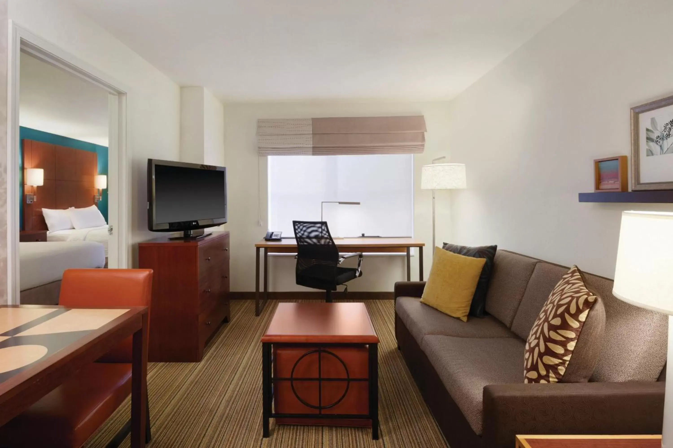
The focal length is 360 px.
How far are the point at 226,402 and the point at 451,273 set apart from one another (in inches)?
65.7

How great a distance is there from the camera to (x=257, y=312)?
12.7 ft

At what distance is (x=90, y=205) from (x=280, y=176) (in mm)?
4271

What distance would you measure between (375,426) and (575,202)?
1.73 meters

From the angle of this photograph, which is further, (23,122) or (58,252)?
(23,122)

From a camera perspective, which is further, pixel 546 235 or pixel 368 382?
pixel 546 235

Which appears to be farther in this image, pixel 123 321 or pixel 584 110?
pixel 584 110

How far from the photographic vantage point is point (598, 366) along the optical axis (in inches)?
59.9

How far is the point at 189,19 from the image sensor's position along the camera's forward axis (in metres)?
2.34

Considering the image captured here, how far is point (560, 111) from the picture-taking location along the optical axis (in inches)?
89.8

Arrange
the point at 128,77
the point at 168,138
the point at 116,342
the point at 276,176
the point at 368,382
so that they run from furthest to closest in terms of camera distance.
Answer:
the point at 276,176 > the point at 168,138 > the point at 128,77 > the point at 368,382 > the point at 116,342

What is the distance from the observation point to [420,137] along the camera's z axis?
4262 millimetres

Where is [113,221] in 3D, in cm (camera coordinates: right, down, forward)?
(-169, -2, 272)

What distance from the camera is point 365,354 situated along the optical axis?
1892 mm

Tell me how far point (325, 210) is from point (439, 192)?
4.63 ft

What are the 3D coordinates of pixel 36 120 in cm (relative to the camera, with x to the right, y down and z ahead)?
(-416, -143, 498)

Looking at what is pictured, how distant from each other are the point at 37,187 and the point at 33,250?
327 centimetres

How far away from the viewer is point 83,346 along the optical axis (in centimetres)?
113

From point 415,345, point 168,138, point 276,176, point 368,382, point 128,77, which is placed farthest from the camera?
point 276,176

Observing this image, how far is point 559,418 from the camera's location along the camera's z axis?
116 centimetres

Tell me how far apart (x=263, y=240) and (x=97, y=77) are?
2.37m

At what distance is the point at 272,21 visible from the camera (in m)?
2.38

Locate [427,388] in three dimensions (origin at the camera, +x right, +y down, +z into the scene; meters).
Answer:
(0.51, 0.94, 2.04)
